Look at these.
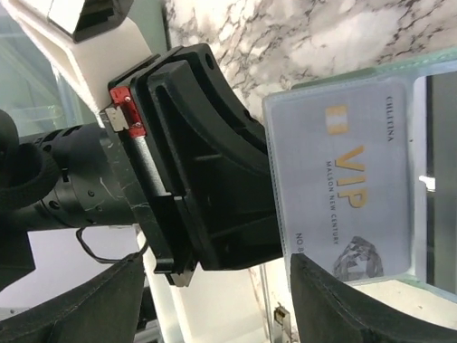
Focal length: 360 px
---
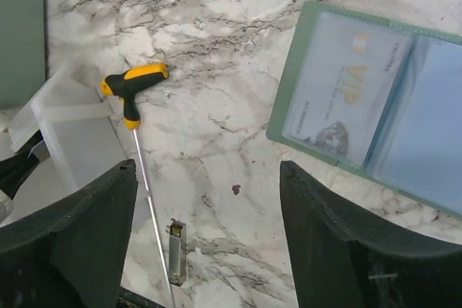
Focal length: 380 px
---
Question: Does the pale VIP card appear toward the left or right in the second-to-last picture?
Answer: Right

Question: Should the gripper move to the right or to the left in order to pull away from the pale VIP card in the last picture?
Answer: Left

